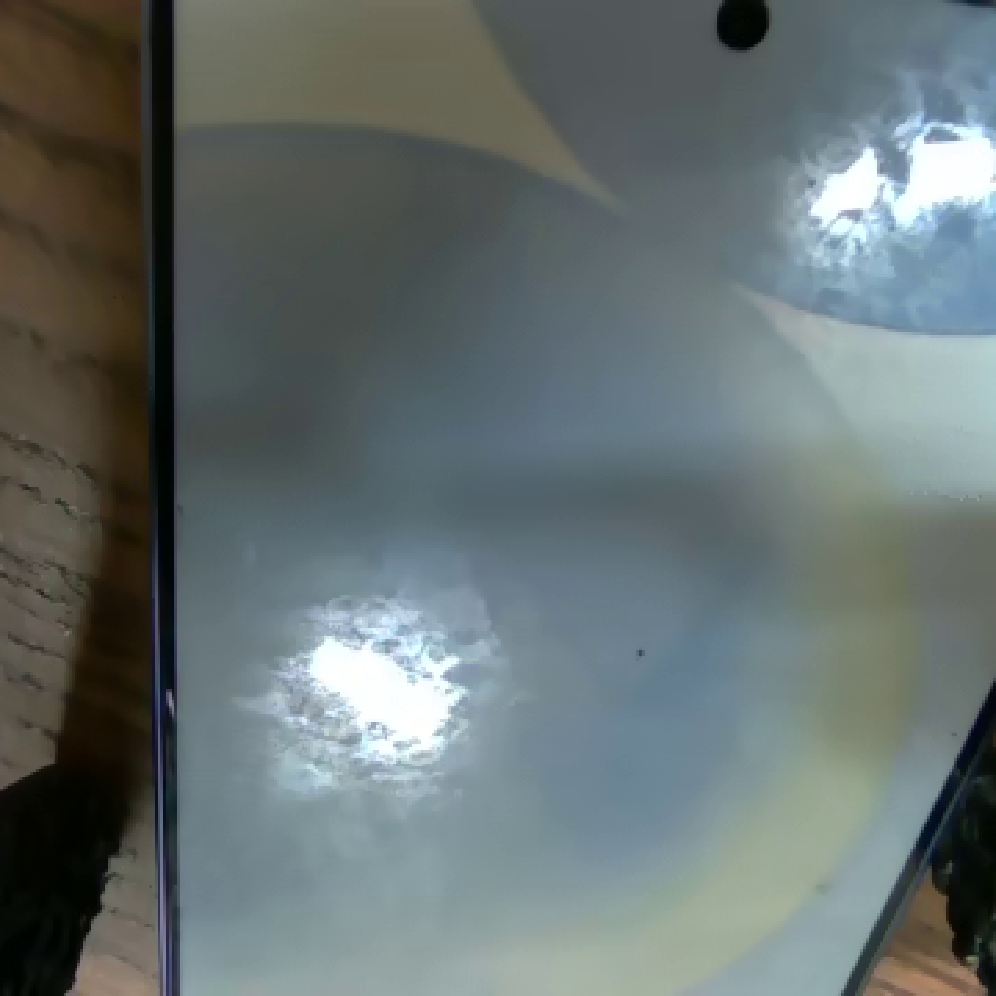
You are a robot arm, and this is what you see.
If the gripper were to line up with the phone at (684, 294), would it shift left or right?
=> Right.
